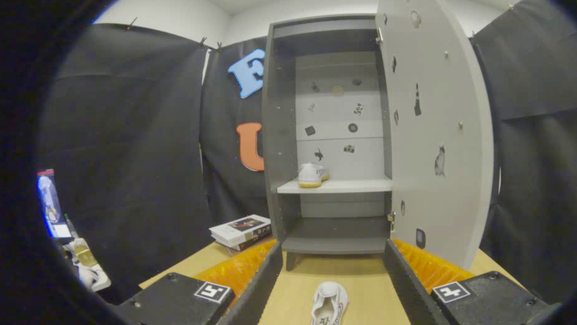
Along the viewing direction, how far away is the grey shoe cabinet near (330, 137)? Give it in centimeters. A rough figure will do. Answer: About 77 cm.
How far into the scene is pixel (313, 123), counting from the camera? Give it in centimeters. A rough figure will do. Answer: About 79 cm.
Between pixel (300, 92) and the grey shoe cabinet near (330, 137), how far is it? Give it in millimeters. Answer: About 257 mm.
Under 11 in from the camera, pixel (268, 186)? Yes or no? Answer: No.
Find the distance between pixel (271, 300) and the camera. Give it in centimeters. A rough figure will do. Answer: About 44 cm.
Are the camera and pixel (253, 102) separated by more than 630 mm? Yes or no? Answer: Yes.
